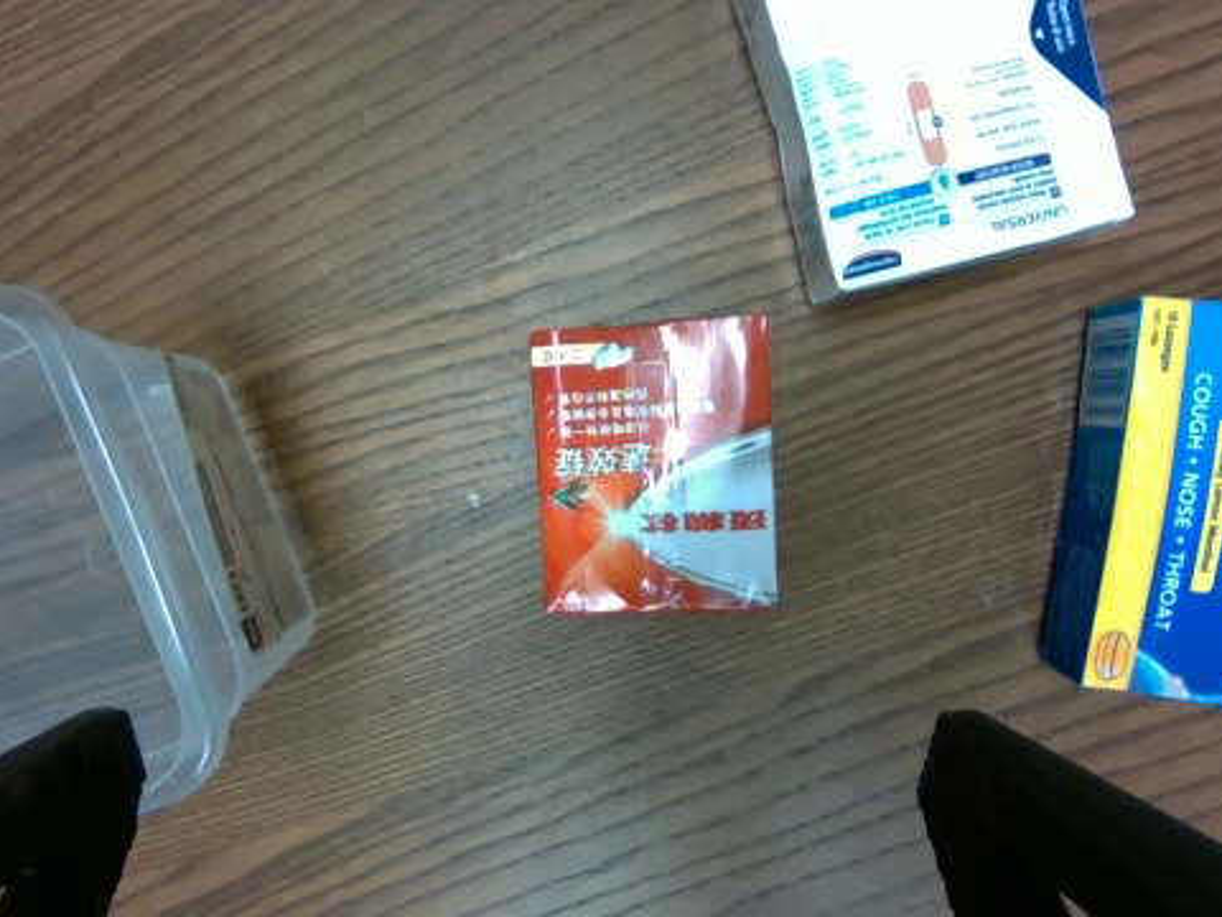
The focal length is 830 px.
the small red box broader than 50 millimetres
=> Yep
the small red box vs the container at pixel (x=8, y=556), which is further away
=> It would be the container.
